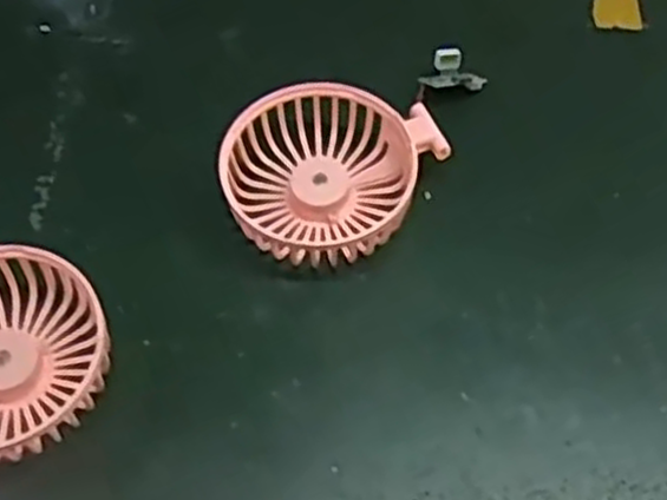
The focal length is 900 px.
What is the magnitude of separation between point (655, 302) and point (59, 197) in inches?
11.35

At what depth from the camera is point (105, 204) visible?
442 millimetres

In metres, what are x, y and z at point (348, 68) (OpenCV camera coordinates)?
(0.008, -0.096, 0.473)

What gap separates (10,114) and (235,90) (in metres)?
0.12

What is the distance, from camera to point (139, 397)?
0.39 metres

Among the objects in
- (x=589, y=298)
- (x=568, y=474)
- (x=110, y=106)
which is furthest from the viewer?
(x=110, y=106)

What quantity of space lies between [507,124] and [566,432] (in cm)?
16.2

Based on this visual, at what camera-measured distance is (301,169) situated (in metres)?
0.43

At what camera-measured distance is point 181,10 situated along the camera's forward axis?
497mm

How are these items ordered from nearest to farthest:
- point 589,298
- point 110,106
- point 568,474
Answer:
1. point 568,474
2. point 589,298
3. point 110,106

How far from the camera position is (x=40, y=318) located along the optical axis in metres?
0.40

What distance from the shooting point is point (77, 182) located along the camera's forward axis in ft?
1.47

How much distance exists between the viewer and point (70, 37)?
1.606ft

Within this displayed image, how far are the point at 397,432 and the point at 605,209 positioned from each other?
15.3 cm

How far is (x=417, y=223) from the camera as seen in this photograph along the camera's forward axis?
0.43m

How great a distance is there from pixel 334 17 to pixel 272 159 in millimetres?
109

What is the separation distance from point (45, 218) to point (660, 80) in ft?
1.06

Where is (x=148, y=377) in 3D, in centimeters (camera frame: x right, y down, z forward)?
(-8.0, 5.6, 39.4)

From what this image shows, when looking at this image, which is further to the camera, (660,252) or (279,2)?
(279,2)

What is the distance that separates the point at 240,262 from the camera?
42.1 centimetres

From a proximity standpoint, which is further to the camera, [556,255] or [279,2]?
[279,2]

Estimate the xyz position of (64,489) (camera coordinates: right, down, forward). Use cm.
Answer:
(-10.9, 9.8, 37.1)

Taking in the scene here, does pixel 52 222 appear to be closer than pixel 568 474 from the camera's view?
No
